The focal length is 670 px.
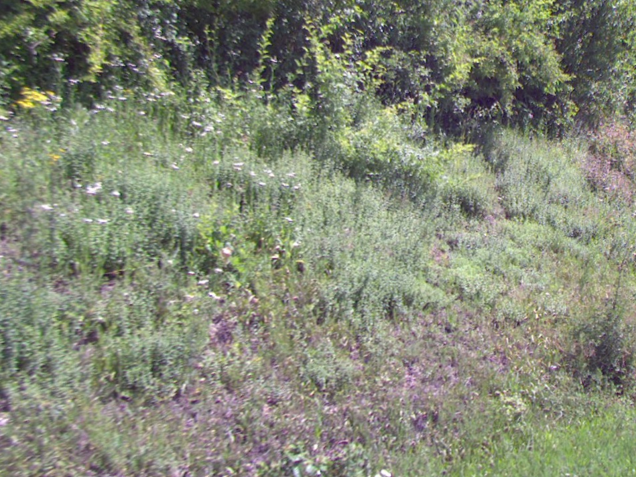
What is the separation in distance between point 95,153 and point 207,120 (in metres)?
1.25

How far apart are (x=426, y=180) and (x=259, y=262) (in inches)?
102

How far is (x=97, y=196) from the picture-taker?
16.4 ft

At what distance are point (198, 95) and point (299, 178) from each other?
1.34 metres

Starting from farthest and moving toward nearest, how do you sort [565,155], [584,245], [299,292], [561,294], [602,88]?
[602,88] > [565,155] > [584,245] > [561,294] > [299,292]

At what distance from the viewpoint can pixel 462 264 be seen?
5.91 m

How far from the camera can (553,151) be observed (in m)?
8.96

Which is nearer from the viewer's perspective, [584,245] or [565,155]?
[584,245]

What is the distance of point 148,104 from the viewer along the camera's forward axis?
561cm

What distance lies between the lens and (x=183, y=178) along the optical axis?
18.1ft

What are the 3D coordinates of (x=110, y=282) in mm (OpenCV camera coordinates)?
(-1290, 265, 4484)

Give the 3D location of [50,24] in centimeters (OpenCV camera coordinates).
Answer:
(-225, -177, 605)

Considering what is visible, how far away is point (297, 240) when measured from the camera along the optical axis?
511 centimetres

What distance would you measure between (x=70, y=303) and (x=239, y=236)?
1.50 metres

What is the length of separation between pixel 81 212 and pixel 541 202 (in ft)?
17.3

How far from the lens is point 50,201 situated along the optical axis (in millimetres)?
4153

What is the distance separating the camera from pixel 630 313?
5946mm

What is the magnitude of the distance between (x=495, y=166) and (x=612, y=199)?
5.25 feet

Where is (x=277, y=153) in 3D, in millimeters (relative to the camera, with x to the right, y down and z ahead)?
(-366, -758, 6273)

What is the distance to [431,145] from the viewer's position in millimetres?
7694

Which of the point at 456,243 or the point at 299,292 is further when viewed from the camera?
the point at 456,243

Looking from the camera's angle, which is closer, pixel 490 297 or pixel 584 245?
pixel 490 297

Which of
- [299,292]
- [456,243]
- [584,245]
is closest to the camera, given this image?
[299,292]
